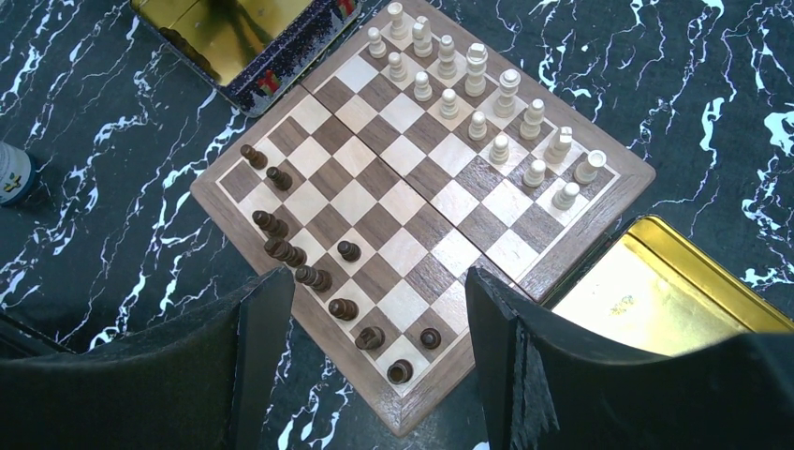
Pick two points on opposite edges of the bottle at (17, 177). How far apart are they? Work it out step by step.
Physical span ≈ 5.7 cm
Opposite edges: (17, 148), (17, 202)
Span in the image = 202 - 148 = 54 px
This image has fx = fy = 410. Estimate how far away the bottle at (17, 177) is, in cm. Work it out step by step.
Distance = focal length * physical span / span in the image = 410 * 5.7 / 54 = 43.3 cm
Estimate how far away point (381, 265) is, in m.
0.33
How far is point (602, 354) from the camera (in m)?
0.07
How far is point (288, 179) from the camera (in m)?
0.35
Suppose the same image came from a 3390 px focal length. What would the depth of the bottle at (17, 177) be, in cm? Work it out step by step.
Distance = focal length * physical span / span in the image = 3390 * 5.7 / 54 = 357.8 cm
